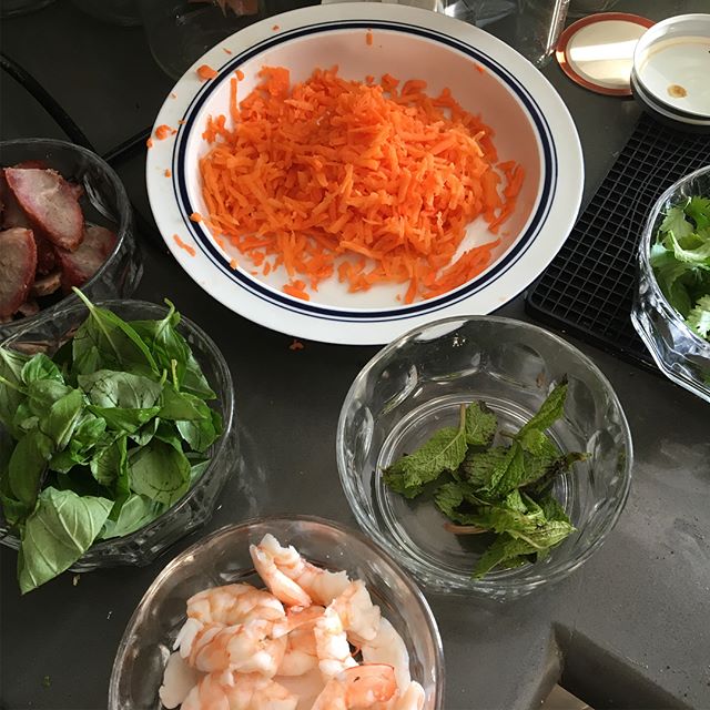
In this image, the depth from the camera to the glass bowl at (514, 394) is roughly 61.1cm.
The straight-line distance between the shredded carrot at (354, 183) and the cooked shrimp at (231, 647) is 24.8cm.
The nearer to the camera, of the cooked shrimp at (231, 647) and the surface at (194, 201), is the cooked shrimp at (231, 647).
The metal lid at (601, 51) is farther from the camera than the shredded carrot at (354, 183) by 10.3cm.
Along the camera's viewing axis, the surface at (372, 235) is 64.7cm out.
